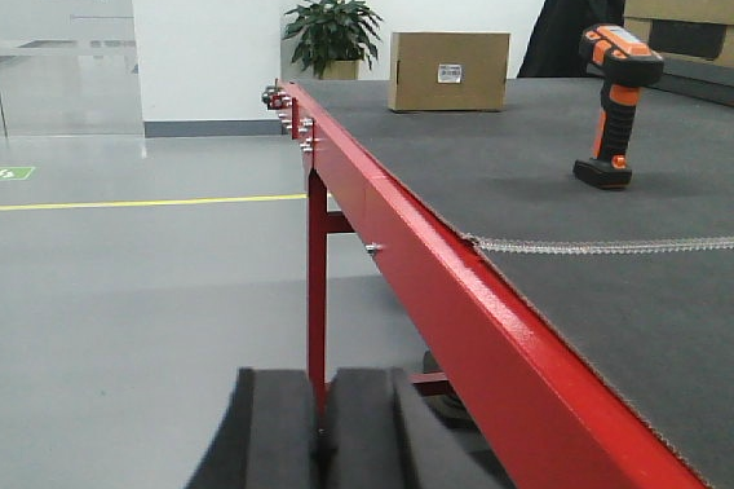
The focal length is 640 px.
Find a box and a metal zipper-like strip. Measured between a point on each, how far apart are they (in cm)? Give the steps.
Box: pixel (440, 69), depth: about 103.0 cm
Metal zipper-like strip: pixel (658, 246), depth: about 61.4 cm
Gap across the image: about 30.8 cm
Depth gap = 103.0 - 61.4 = 41.6 cm
Total distance = sqrt(gap across the image^2 + depth gap^2) = sqrt(30.8^2 + 41.6^2) = 51.8 cm
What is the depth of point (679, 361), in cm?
41.4
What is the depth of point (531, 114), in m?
1.030
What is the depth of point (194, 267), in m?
2.369
